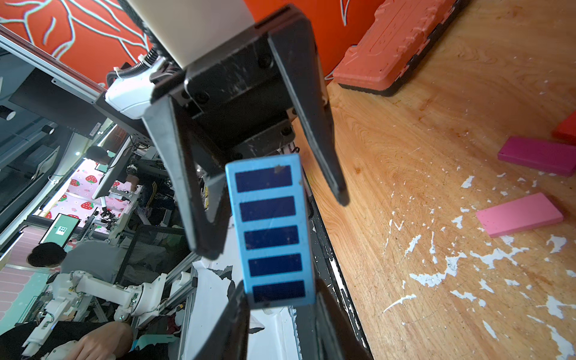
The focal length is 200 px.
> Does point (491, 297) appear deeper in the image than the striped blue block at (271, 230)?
Yes
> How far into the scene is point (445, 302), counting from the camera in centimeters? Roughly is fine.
About 25 cm
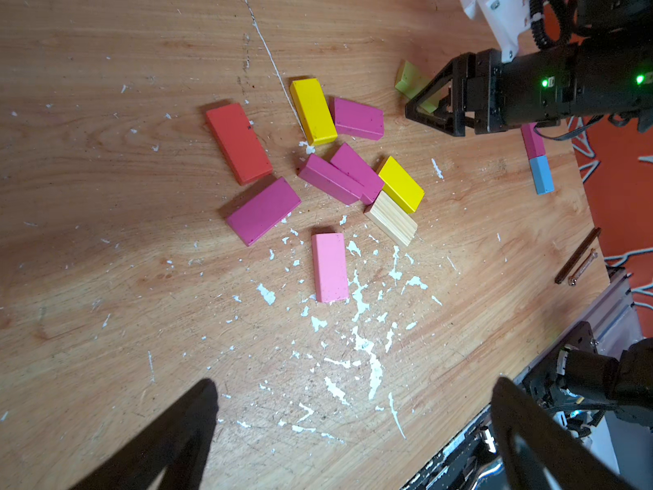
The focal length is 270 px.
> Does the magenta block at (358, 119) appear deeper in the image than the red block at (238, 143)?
Yes
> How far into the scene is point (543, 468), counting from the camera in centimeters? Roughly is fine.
About 7 cm
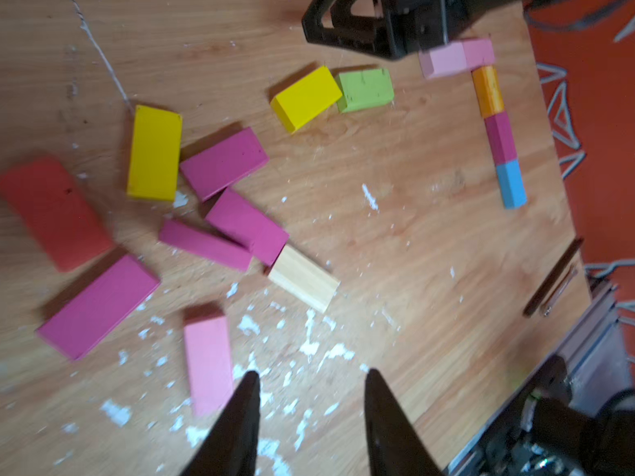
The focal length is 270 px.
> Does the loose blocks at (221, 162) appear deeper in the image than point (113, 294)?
Yes
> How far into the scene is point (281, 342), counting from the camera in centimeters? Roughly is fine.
About 23 cm
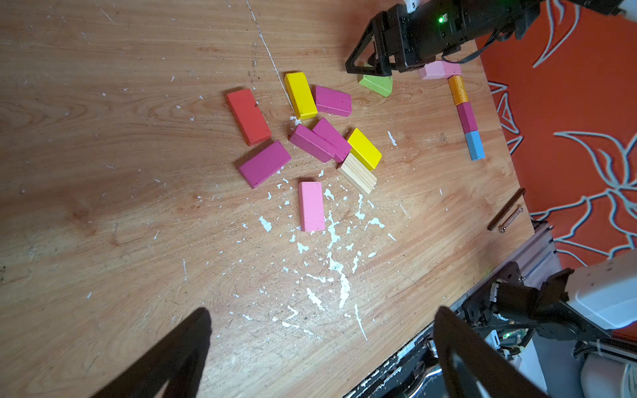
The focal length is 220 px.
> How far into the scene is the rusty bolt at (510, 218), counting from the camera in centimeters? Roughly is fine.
About 50 cm
